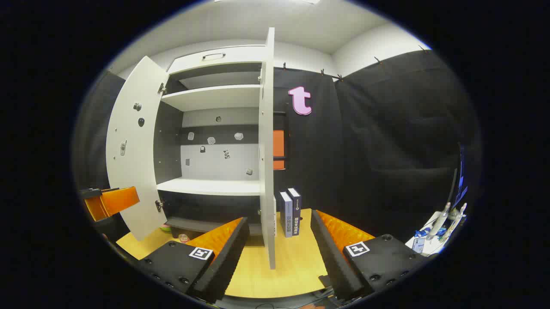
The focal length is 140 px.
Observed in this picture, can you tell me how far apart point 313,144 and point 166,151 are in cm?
95.5

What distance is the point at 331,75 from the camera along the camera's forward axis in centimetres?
108.1

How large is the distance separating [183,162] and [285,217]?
661 millimetres

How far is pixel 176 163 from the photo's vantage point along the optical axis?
616 millimetres

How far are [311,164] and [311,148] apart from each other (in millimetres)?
132

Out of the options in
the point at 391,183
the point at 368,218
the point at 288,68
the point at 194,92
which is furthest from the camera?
the point at 288,68

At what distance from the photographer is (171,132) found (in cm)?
54.4

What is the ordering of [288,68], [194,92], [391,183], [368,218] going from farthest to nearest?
[288,68]
[368,218]
[391,183]
[194,92]

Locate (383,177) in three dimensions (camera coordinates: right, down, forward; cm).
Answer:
(72.9, 15.3, 70.7)

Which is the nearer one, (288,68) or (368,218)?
(368,218)

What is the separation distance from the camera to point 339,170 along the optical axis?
103.5 centimetres

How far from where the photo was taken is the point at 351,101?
0.929 metres

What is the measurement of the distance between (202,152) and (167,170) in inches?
9.35

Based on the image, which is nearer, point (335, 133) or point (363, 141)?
point (363, 141)

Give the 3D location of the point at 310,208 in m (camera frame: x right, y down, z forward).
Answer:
(0.280, 0.470, 1.026)

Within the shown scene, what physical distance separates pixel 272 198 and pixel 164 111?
2.117ft

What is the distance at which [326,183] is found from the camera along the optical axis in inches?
40.39

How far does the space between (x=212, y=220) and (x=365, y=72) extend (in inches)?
61.40

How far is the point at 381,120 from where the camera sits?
71.2cm

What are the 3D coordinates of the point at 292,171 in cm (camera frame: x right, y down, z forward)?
(12.6, 10.9, 99.3)

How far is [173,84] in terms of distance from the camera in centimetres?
43.9

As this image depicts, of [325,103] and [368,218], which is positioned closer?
[368,218]

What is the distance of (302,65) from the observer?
40.61 inches
